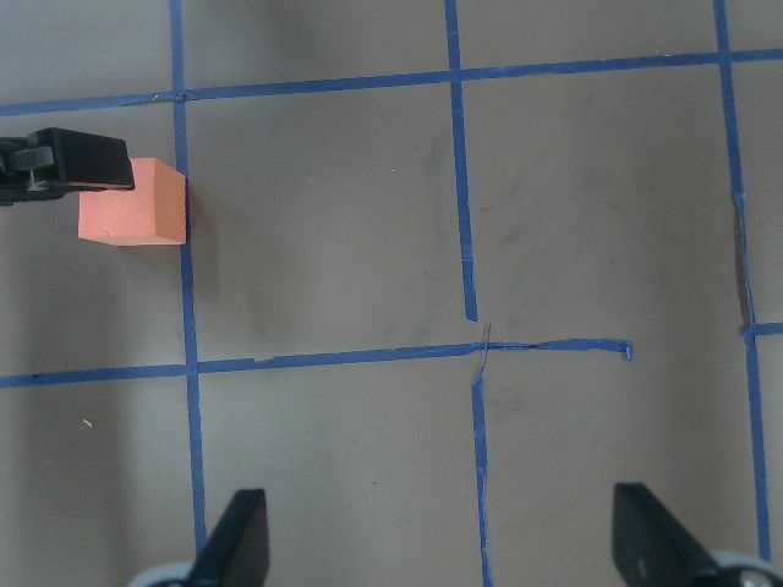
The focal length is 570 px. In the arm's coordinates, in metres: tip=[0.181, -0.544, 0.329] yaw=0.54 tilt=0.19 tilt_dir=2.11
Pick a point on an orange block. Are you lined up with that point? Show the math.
Orange block: pixel (144, 214)
Where the gripper would land: (412, 396)
Gap right in the image ≈ -0.203 m
Gap up in the image ≈ 0.148 m
Image right, in the arm's axes = (cos(yaw), sin(yaw)) = (cos(0.54), sin(0.54)) = (0.858, 0.514)
Image up, in the arm's axes = (-sin(yaw), cos(yaw)) = (-0.514, 0.858)
Move = gap right * image right + gap up * image up = -0.203 * (0.858, 0.514) + 0.148 * (-0.514, 0.858) = (-0.250, 0.023) m
Target = tip + move = (0.181, -0.544) + (-0.250, 0.023) = (-0.069, -0.521) m
Length of the move = sqrt((-0.250)^2 + 0.023^2) = 0.251 m
Lined up (within 0.02 m)? 0.251 >= 0.02, so no
